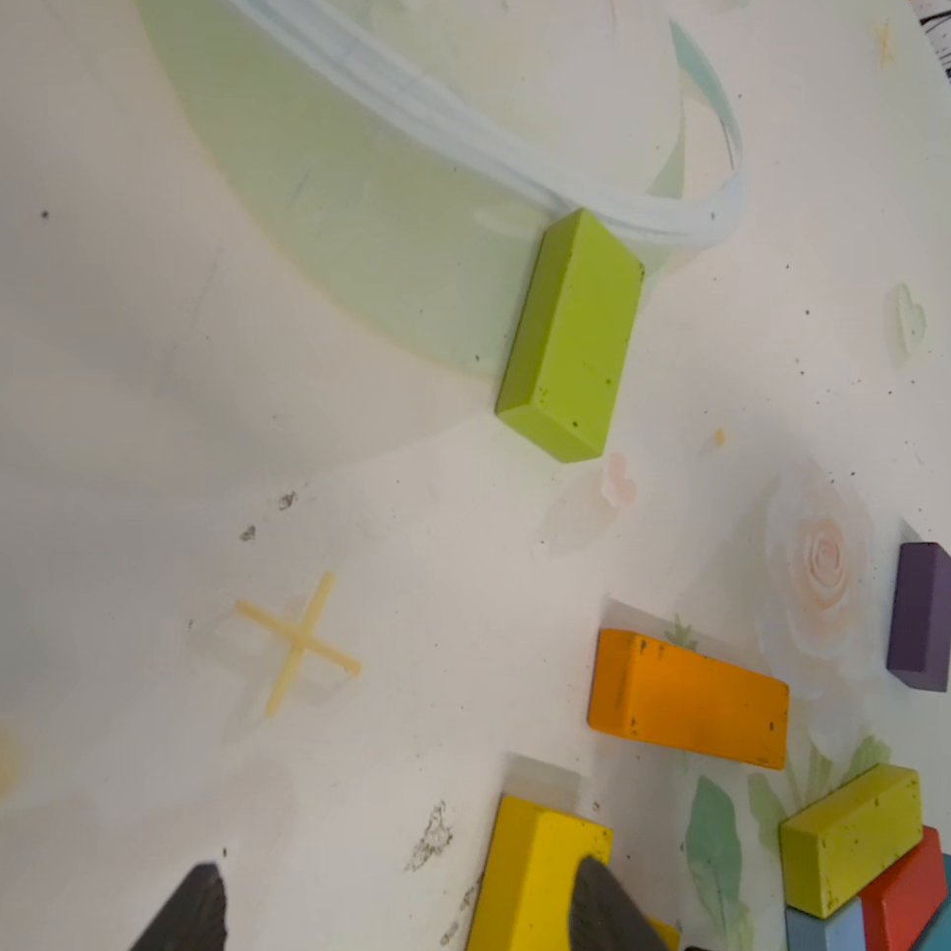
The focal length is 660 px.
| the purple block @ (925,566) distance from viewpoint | 31.1 centimeters |
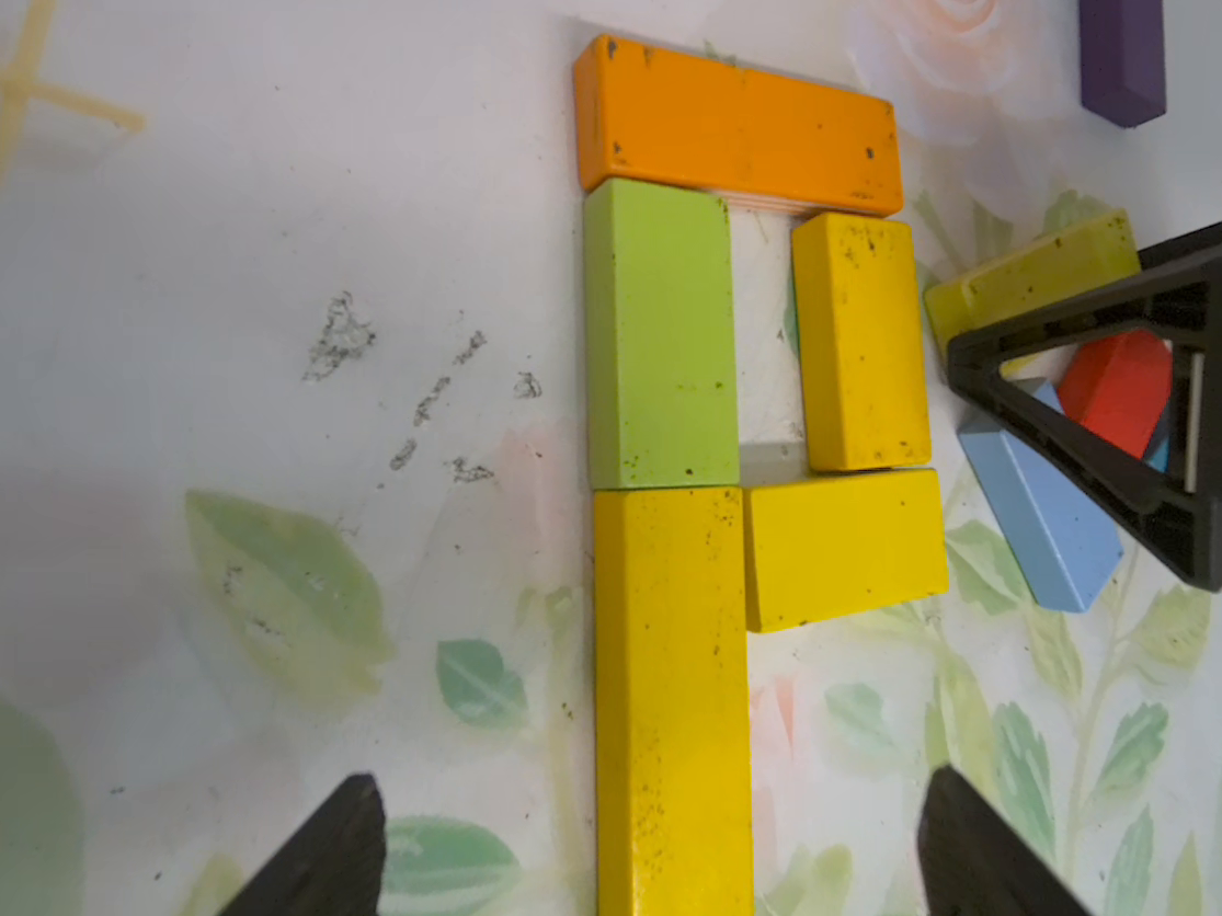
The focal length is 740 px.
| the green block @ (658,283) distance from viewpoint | 15.5 centimeters |
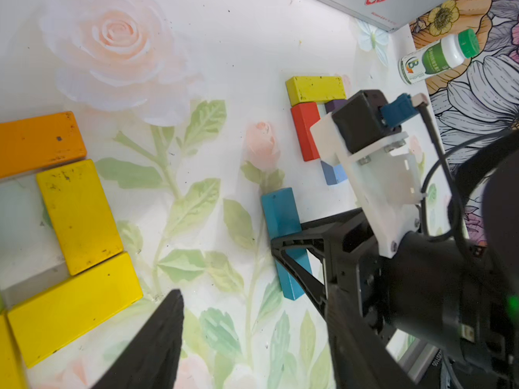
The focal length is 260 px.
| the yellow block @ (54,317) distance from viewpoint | 14.3 centimeters |
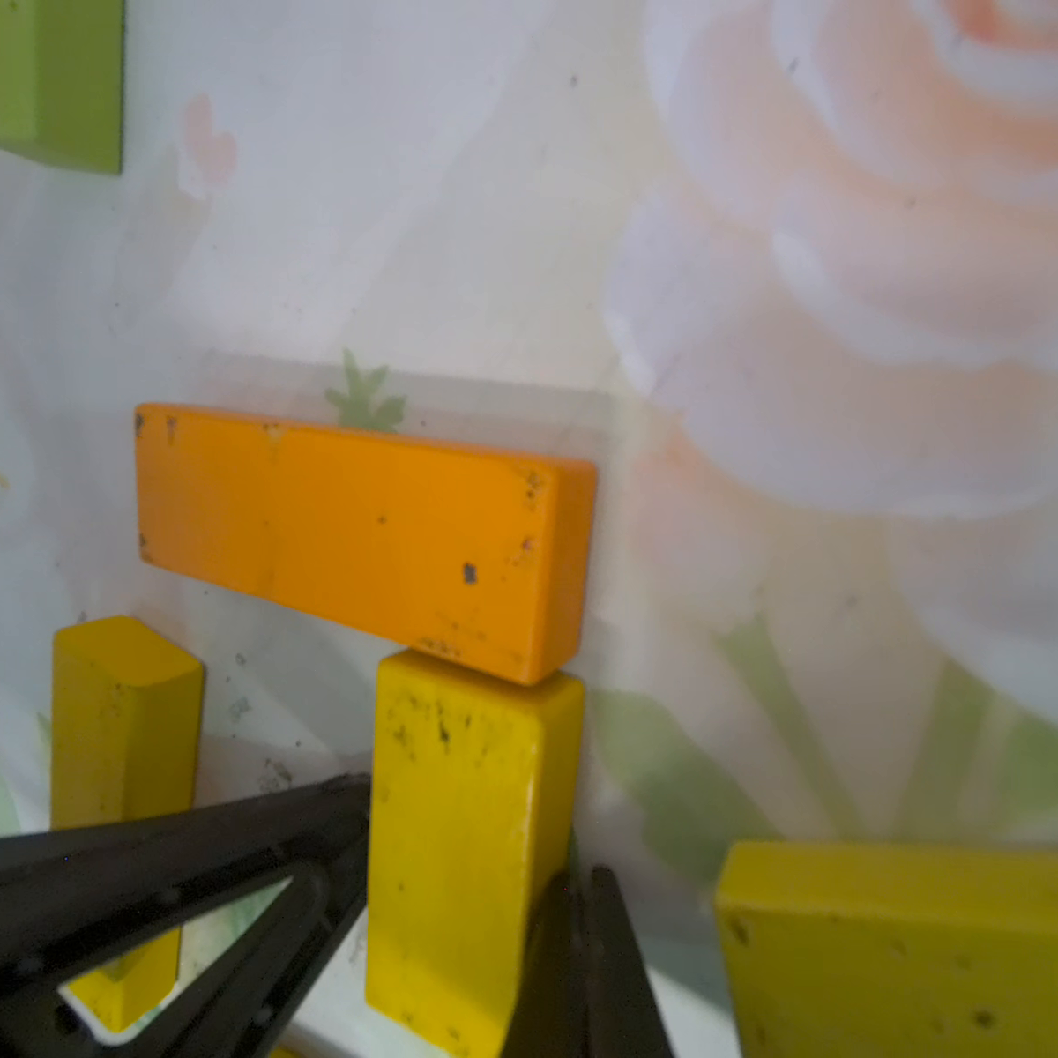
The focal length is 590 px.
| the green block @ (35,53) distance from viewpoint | 10.7 centimeters |
